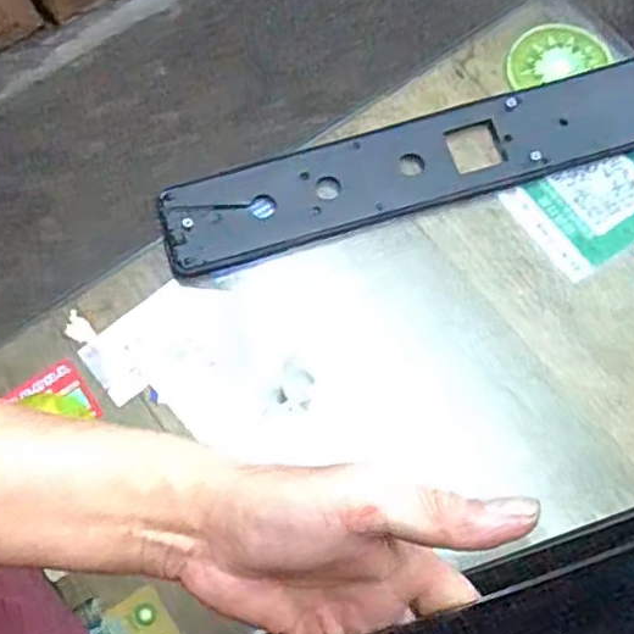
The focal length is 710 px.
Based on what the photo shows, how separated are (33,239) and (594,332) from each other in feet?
4.601

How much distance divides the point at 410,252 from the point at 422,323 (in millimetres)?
56

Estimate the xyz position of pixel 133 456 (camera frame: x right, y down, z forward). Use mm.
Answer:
(-76, 58, 287)

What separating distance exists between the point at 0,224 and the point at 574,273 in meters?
1.418

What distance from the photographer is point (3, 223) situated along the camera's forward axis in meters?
1.611

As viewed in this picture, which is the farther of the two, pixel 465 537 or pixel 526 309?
pixel 526 309

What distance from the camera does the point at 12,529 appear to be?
0.275 m

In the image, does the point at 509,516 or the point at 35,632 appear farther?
the point at 35,632

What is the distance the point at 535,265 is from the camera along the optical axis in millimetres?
552

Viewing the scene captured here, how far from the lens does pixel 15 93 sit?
5.334 feet

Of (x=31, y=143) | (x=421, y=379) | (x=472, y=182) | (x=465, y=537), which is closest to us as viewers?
(x=465, y=537)

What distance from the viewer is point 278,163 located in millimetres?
562

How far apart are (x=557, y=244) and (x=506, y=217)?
4.4cm

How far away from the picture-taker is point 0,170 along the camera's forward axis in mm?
1613

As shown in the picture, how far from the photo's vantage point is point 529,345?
1.731 feet

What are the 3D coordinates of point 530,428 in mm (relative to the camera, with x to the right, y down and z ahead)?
(150, 79, 503)

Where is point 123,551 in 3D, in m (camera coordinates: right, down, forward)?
(-0.079, 0.097, 0.283)

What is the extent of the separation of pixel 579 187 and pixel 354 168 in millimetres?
179

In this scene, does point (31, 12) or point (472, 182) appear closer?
point (472, 182)

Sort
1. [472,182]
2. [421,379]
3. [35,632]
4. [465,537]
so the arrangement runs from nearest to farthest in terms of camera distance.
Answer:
1. [465,537]
2. [35,632]
3. [421,379]
4. [472,182]

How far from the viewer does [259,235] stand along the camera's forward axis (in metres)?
0.544

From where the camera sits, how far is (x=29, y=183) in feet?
5.325

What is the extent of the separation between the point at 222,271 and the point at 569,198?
280 mm
